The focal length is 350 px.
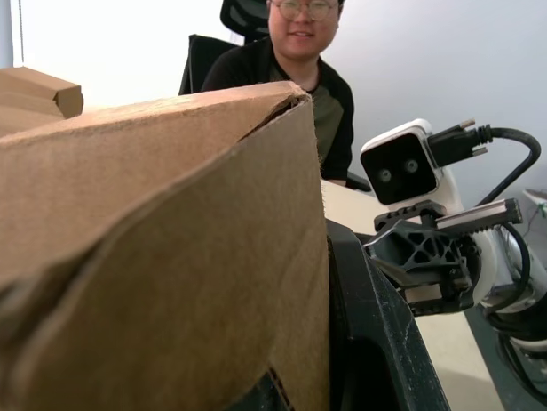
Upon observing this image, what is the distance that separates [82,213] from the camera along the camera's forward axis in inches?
1.91

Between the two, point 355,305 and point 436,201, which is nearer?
point 355,305

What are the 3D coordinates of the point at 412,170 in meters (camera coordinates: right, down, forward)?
(0.083, -0.021, 0.208)

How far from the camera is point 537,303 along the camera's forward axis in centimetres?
27.6

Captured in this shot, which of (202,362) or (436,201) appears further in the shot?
(436,201)

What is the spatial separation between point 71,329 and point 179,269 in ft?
0.05

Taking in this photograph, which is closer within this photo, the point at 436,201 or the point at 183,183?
the point at 183,183

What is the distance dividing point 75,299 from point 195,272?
0.01 metres

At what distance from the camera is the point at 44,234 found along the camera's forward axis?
0.05 metres

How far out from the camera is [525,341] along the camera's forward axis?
0.960ft

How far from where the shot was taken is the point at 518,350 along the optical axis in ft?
1.00

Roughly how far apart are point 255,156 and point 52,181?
0.03 metres

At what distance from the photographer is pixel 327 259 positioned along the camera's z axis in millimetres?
68

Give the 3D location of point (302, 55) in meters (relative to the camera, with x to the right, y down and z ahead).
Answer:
(0.074, -0.381, 0.884)

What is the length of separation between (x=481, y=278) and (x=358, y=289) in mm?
181

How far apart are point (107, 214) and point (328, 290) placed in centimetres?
4.1

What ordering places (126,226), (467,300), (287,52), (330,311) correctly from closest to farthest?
(126,226)
(330,311)
(467,300)
(287,52)

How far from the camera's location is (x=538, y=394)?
0.31m

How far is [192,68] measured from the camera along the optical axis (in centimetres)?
99.8

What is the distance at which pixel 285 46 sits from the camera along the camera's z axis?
2.884 feet

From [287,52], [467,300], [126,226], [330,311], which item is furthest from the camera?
[287,52]

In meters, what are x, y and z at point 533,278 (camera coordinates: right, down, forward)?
(0.202, 0.056, 0.267)
